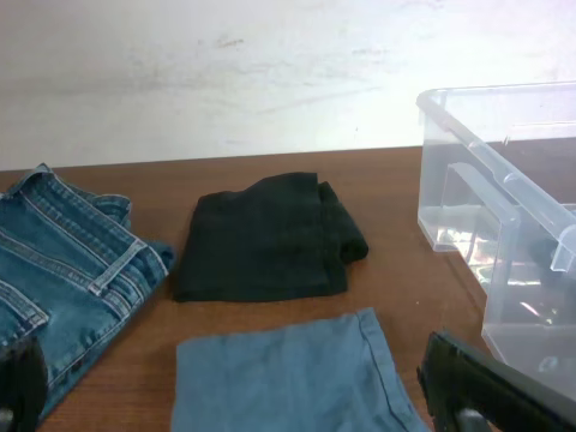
The left/right gap between the gripper fingers and the blue cloth at column 299, row 378 measures 1.5 in right.
In the wrist camera frame, the gripper points at the blue cloth at column 299, row 378 by going down.
The left-right offset of the container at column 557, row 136 with respect to the end effector is 12.1 in right.
Laterally, the black garment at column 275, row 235 lies away from the gripper tips by 1.5 in right.
Along where the gripper points, the separation between its tips and the container is 11.8 in.
